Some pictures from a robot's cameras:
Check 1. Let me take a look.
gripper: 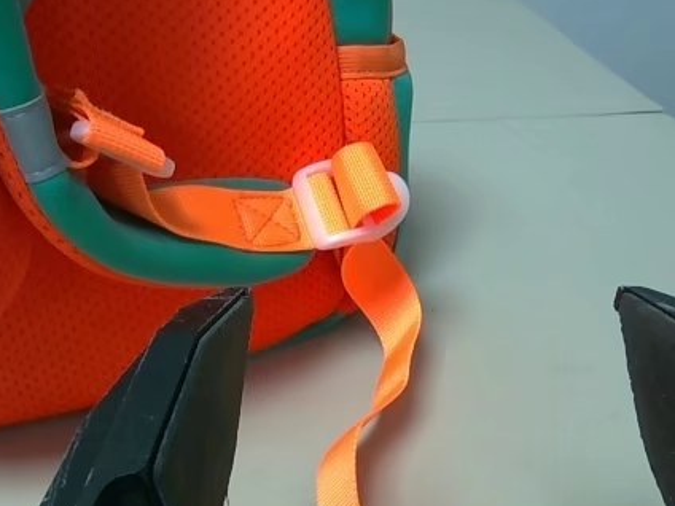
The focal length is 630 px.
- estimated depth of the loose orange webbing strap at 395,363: 23.9 cm
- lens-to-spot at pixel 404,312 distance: 24.3 cm
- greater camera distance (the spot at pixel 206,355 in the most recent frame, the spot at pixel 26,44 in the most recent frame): the spot at pixel 26,44 in the most recent frame
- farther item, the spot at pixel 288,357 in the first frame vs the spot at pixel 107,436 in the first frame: the spot at pixel 288,357 in the first frame
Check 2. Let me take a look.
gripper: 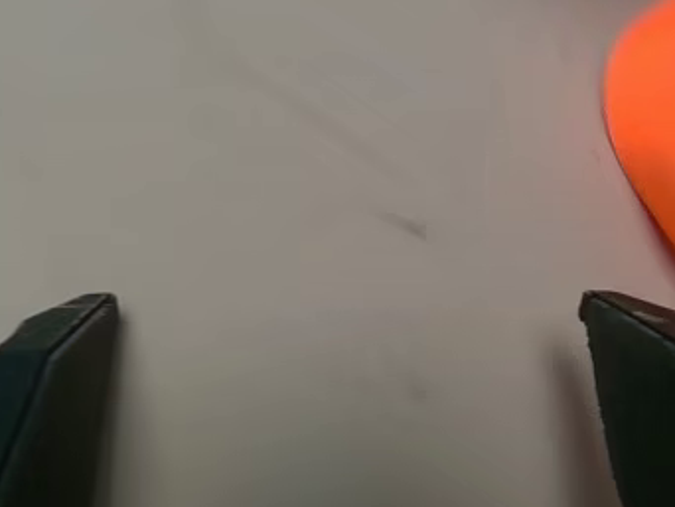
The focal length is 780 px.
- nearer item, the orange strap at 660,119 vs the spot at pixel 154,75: the spot at pixel 154,75
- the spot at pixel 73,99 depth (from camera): 14.0 cm
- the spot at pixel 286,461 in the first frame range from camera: 21.9 cm
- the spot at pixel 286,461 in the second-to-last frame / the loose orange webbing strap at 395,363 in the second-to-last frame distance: 5.4 cm
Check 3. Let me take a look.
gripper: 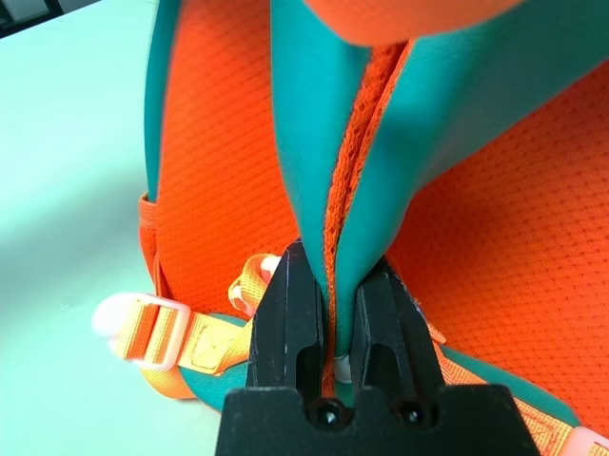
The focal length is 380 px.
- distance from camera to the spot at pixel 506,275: 11.7 cm
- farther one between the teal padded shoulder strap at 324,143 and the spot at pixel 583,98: the spot at pixel 583,98
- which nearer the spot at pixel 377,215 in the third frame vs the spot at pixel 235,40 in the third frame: the spot at pixel 377,215 in the third frame
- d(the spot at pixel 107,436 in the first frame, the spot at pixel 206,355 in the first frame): 2.1 cm
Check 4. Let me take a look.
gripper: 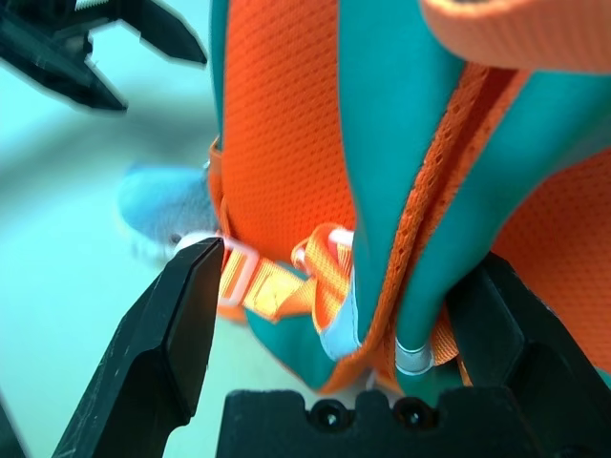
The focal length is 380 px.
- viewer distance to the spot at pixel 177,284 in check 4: 9.4 cm
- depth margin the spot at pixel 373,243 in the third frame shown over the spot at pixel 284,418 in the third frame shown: 2.4 cm
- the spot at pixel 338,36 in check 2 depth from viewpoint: 16.4 cm
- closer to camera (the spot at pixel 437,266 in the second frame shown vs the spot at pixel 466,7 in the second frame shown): the spot at pixel 437,266 in the second frame shown
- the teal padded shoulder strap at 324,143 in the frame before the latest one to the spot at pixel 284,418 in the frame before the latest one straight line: 5.0 cm
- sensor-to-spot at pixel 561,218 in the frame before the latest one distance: 10.7 cm
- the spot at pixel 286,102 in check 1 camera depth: 21.0 cm
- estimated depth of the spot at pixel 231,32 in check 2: 15.6 cm
